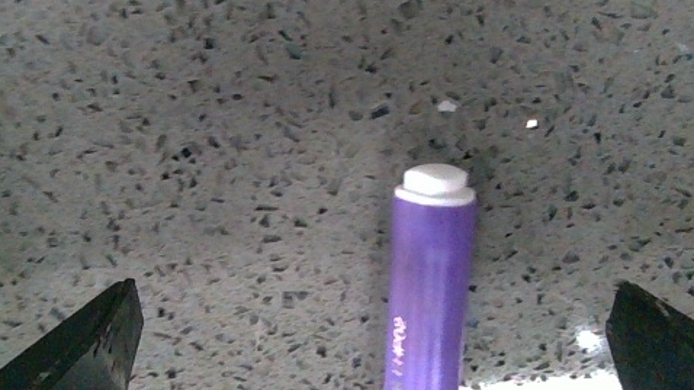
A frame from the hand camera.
Prompt: wrist camera: gripper needs up or down to point at the purple pen @ (434, 200)?
Response: Up

Prompt: Is the purple pen @ (434, 200) on the left or right of the gripper as seen in the photo?
Response: Right

Prompt: How far must I push the gripper forward so the fingertips line up with the purple pen @ (434, 200)?
Response: Approx. 16 millimetres

